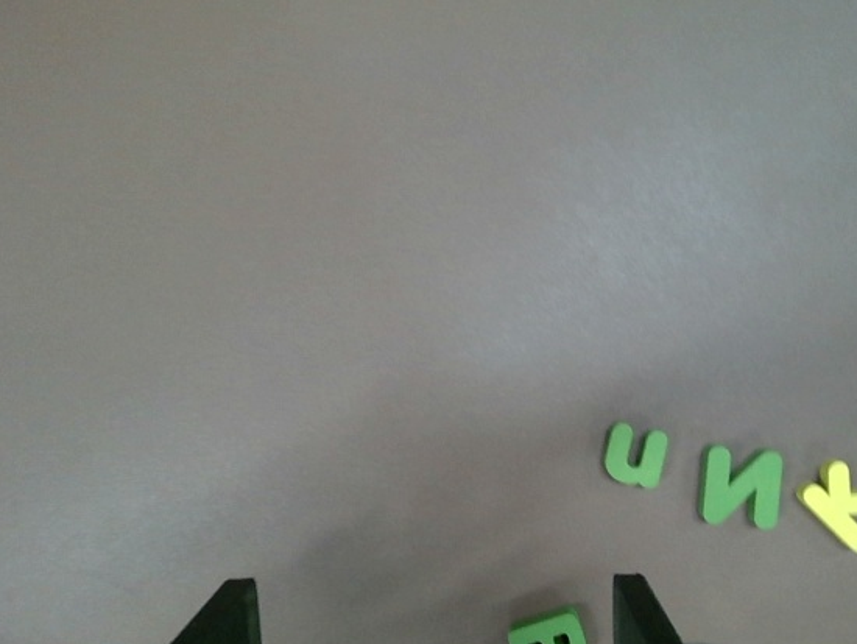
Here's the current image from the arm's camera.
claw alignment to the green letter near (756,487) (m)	right: 0.11; up: 0.01
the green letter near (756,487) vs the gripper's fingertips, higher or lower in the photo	higher
